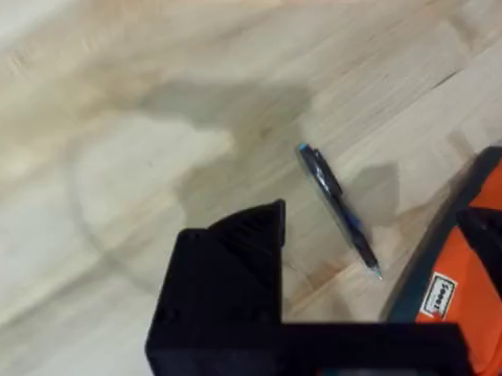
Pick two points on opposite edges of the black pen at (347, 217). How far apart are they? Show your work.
Actual size ≈ 14.2 cm
Opposite edges: (303, 143), (381, 273)
Size in pixels = √((381 - 303)² + (273 - 143)²) = 152 px
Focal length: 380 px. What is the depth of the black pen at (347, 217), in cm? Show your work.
Depth = focal length × actual size / size in pixels = 380 × 14.2 / 152 = 35.5 cm
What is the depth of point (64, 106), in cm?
30.5
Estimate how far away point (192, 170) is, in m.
0.32
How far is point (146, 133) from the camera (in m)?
0.32
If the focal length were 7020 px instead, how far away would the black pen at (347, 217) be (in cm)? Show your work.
Depth = focal length × actual size / size in pixels = 7020 × 14.2 / 152 = 655.8 cm
